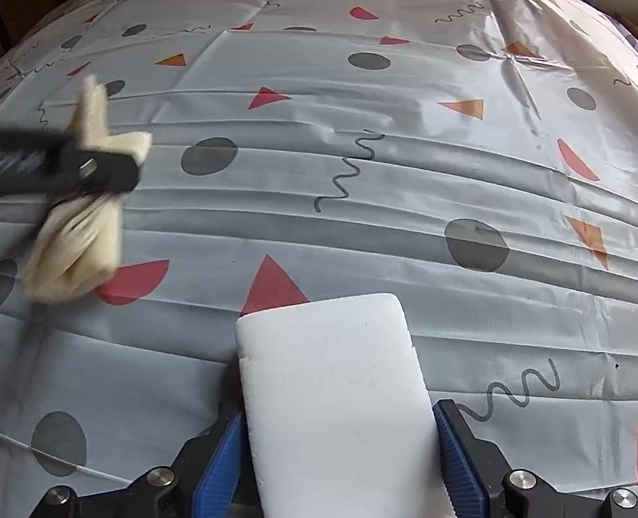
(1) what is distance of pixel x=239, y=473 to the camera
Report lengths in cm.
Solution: 9.5 centimeters
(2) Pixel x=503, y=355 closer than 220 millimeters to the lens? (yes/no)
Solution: yes
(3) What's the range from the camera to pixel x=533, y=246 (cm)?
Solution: 15.5 centimeters
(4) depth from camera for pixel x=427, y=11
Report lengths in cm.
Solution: 30.6 centimeters
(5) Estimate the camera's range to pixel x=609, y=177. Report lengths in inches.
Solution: 7.3 inches
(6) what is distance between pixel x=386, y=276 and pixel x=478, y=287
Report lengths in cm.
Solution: 4.0 centimeters
